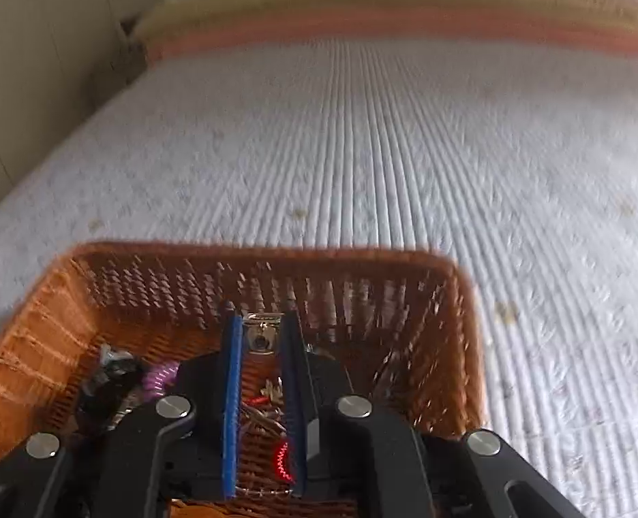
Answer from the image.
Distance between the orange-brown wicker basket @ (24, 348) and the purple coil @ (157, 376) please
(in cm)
11.9 cm

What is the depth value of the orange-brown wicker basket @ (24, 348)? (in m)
That's 0.231 m.

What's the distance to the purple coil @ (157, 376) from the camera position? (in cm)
That's 20.1 cm.

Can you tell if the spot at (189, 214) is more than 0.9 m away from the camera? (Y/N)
N

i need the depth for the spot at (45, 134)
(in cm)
About 127.9 cm from the camera.

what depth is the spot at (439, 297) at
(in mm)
236 mm or so.

